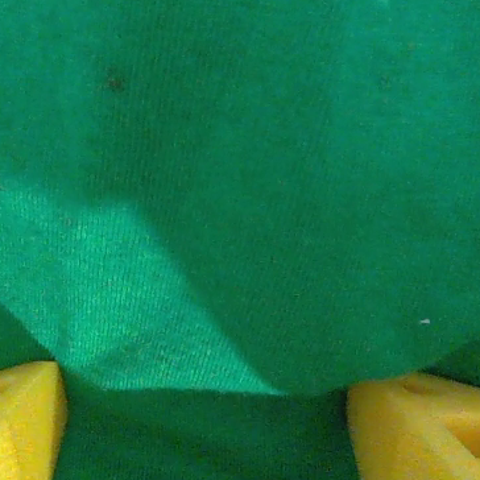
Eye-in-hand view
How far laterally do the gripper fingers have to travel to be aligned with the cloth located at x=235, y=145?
right by 0.5 centimeters
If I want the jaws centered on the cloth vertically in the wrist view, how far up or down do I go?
up by 4.5 centimeters
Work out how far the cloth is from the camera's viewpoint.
7.8 centimeters
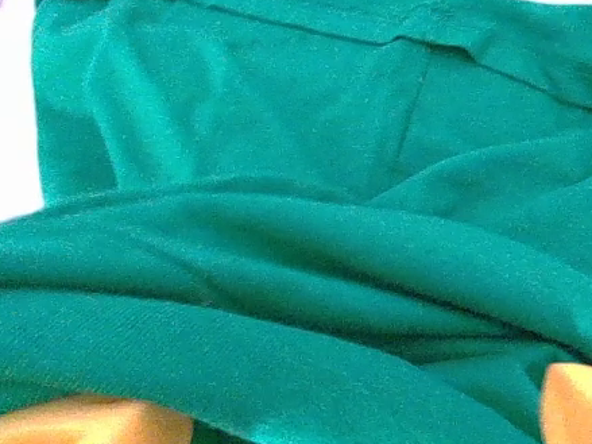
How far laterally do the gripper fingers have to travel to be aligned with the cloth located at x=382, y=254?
right by 0.5 centimeters
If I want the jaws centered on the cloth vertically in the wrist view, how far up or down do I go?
up by 0.2 centimeters
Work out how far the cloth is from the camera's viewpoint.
13.0 centimeters
